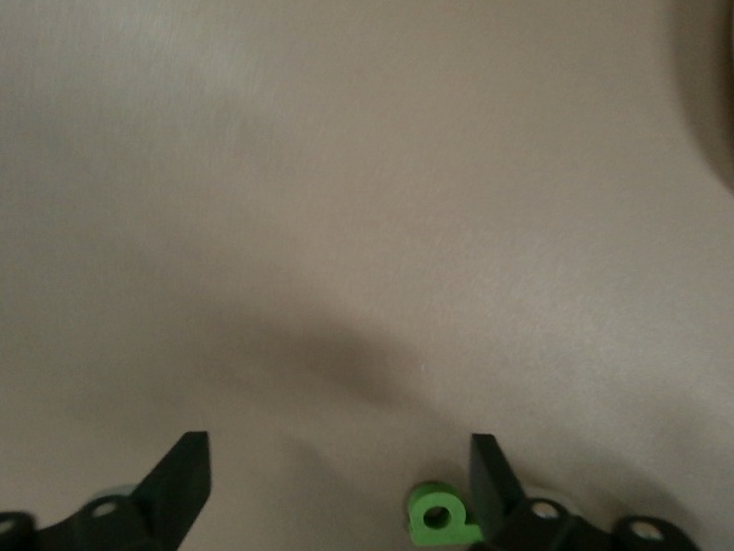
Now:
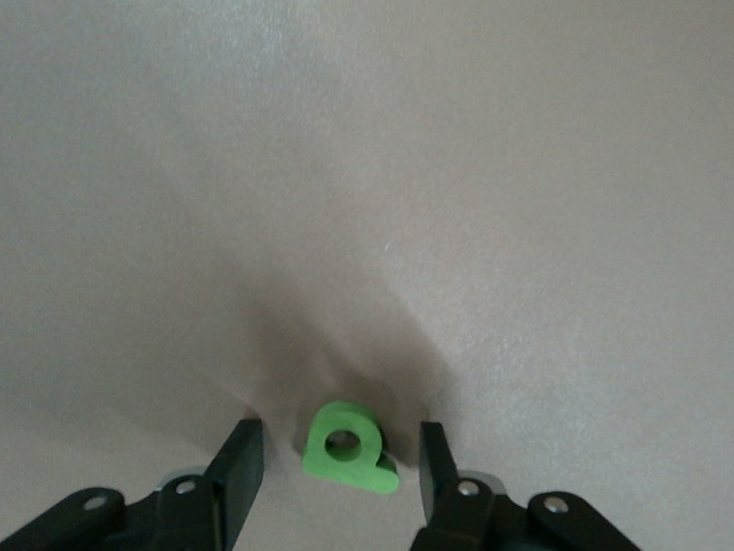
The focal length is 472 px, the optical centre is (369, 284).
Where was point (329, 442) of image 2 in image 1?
[427, 518]
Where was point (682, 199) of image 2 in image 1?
[629, 260]
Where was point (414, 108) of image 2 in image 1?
[411, 266]
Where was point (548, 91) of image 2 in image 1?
[504, 219]
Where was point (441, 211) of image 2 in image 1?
[453, 330]
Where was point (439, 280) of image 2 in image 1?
[468, 378]
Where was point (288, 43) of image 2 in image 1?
[307, 252]
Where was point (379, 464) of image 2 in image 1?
[466, 522]
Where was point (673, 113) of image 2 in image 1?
[602, 202]
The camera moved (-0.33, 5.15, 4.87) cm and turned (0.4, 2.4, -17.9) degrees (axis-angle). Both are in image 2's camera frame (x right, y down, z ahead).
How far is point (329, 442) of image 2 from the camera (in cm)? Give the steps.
Same point in image 1: (427, 518)
Lens distortion: small
With the camera's turn undone = (427, 518) rotated by (-0.4, -2.4, 17.9) degrees = (332, 525)
Disparity in y = 525 - 442 = 83 px
Pixels from centre = 525 - 284 = 241 px
Depth = (focal length · move down - pixels from centre · move ahead) / disparity = (472 · 5.15 - 241 · 4.87) / 83 = (2430.8 - 1173.67) / 83 = 1257.13 / 83 = 15.1 cm
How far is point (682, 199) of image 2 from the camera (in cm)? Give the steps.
Same point in image 1: (629, 260)
Lens distortion: small
With the camera's turn undone = (629, 260) rotated by (-0.4, -2.4, 17.9) degrees = (599, 340)
Disparity in y = 340 - 199 = 141 px
Pixels from centre = 340 - 284 = 56 px
Depth = (focal length · move down - pixels from centre · move ahead) / disparity = (472 · 5.15 - 56 · 4.87) / 141 = (2430.8 - 272.72) / 141 = 2158.08 / 141 = 15.3 cm
